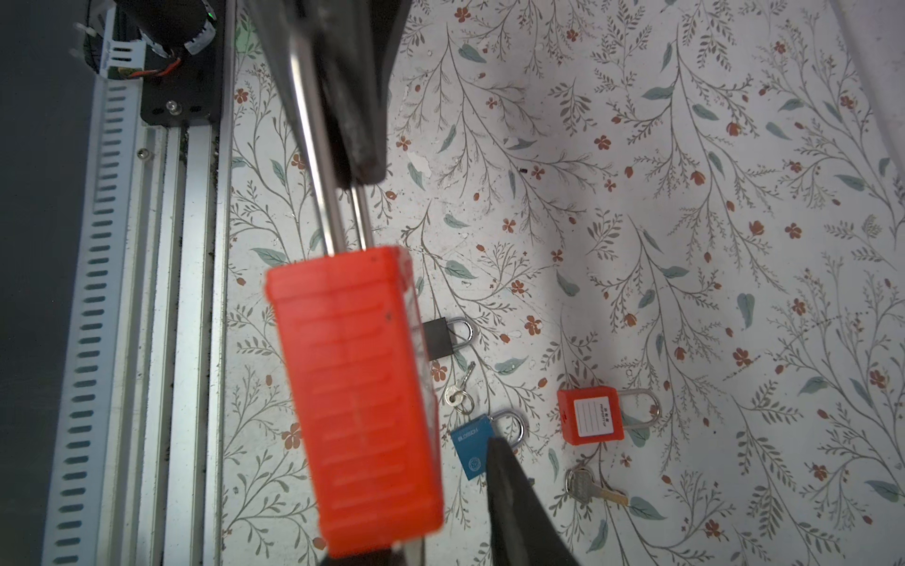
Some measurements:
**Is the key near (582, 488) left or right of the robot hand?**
Right.

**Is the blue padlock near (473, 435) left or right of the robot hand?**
Right.

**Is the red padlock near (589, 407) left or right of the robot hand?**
Right.

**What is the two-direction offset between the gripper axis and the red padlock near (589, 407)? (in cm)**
11.9 centimeters right / 12.6 centimeters down.

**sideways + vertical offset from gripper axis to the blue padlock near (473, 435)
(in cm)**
2.2 centimeters right / 14.2 centimeters down.

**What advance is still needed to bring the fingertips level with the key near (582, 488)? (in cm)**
Approximately 9.9 centimeters.

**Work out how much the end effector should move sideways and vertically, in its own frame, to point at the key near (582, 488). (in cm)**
11.4 centimeters right / 18.3 centimeters down.

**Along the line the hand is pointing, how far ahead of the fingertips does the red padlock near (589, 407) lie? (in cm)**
Approximately 12.7 centimeters.

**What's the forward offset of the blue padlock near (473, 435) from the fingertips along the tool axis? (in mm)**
Approximately 116 millimeters.

